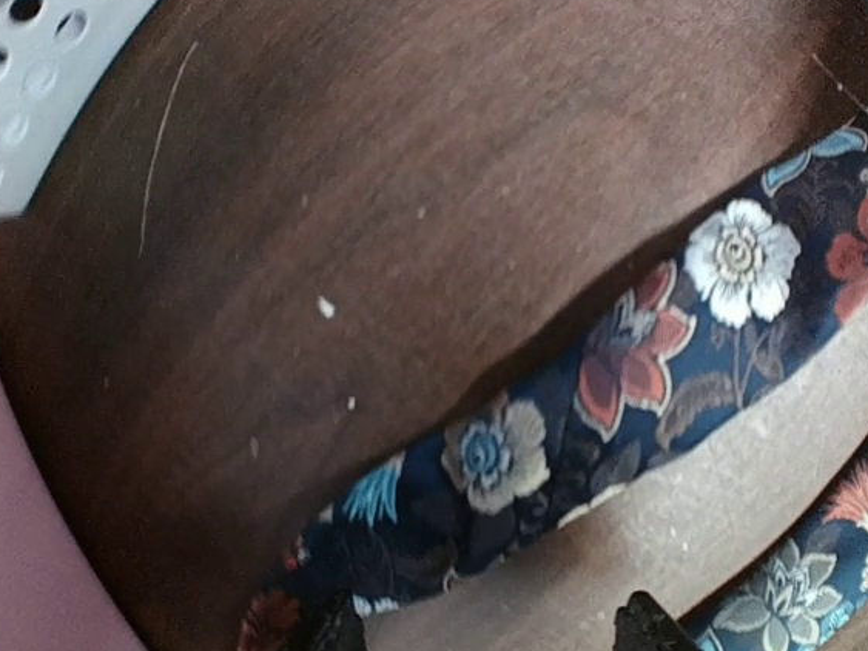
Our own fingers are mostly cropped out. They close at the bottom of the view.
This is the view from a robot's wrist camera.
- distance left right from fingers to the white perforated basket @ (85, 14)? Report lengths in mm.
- 95mm left
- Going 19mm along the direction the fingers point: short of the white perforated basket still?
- Yes
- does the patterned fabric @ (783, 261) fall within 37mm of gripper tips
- No
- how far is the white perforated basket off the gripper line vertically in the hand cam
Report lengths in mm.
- 126mm up
